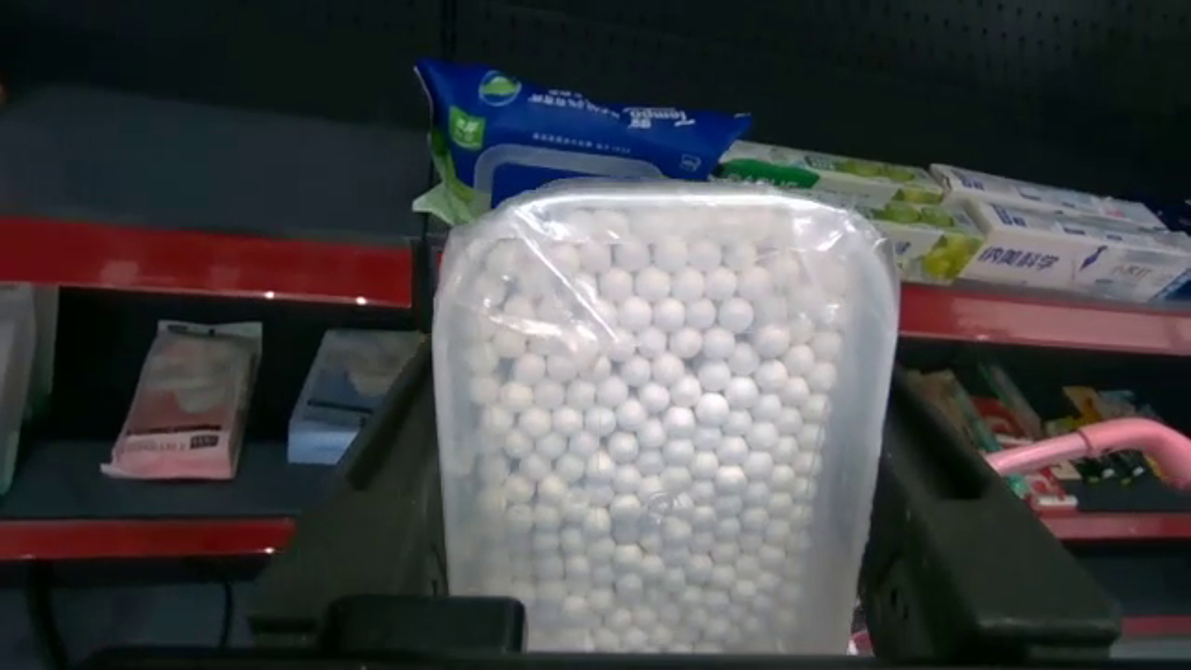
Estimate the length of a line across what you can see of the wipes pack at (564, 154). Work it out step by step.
Physical size ≈ 17.1 cm
Edges: (430, 140), (709, 171)
Apparent size = √((709 - 430)² + (171 - 140)²) = 281 px
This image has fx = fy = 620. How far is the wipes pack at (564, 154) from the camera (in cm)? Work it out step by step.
Distance = focal length × physical size / apparent size = 620 × 17.1 / 281 = 37.7 cm
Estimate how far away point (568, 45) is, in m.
0.629
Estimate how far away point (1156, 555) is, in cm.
124.1
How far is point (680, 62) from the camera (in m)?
0.655
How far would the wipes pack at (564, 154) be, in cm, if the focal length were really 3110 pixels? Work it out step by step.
Distance = focal length × physical size / apparent size = 3110 × 17.1 / 281 = 189.3 cm
